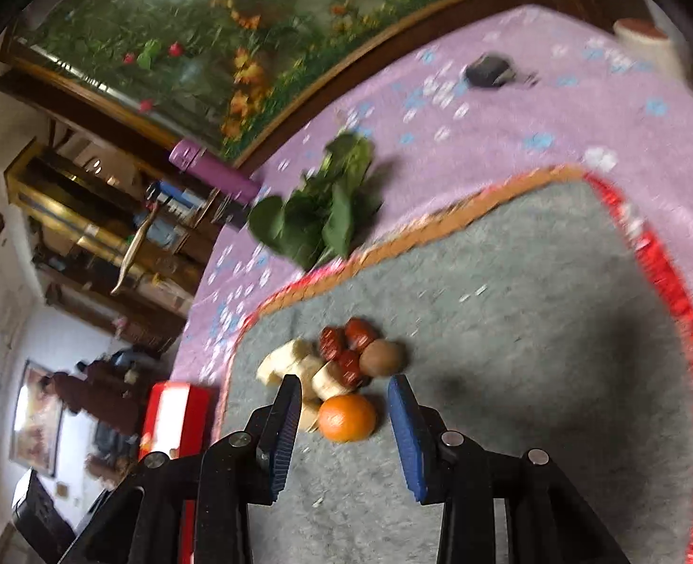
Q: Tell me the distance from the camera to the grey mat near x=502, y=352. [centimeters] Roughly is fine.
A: 13 cm
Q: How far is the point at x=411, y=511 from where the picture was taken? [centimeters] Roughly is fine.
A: 12 cm
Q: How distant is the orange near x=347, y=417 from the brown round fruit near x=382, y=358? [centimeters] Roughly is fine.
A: 4 cm
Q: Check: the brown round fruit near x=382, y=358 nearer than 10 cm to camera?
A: No
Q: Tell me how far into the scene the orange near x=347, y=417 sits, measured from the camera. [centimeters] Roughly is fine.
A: 15 cm
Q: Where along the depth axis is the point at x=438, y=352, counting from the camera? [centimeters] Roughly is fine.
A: 16 cm
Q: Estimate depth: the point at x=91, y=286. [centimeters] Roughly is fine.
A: 268 cm
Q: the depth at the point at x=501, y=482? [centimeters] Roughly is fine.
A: 6 cm
